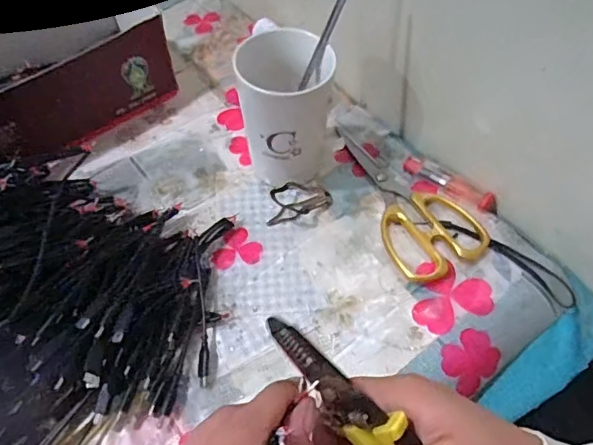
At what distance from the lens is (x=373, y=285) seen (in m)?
0.413

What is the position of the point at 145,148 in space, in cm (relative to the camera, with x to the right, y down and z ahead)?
(-14.7, -7.2, 49.7)

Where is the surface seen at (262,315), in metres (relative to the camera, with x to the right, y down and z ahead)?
(-0.027, 0.073, 0.400)

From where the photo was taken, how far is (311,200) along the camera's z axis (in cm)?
45.7

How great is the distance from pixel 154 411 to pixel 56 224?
6.12 inches

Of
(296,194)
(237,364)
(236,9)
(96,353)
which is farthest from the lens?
(236,9)

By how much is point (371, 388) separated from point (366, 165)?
9.78 inches

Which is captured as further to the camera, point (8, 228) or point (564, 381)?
point (564, 381)

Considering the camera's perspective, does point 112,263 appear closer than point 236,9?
Yes

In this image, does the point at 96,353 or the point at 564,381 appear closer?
the point at 96,353

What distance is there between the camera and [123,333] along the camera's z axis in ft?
1.163

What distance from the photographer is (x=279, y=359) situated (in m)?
0.381

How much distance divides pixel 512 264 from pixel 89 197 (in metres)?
0.353

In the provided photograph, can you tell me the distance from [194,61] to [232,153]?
0.142 metres

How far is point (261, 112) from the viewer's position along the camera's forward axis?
39.9 cm

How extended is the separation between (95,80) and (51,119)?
0.054m

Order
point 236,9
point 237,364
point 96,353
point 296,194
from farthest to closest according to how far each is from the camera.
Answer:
1. point 236,9
2. point 296,194
3. point 237,364
4. point 96,353

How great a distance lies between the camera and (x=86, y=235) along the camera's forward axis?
15.10 inches

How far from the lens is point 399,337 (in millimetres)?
391

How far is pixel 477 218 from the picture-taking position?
44.1 centimetres

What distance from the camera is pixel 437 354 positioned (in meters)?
0.381

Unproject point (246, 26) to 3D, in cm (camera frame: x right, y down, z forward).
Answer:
(-5.7, -22.5, 58.4)

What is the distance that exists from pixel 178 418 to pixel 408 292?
0.198 m
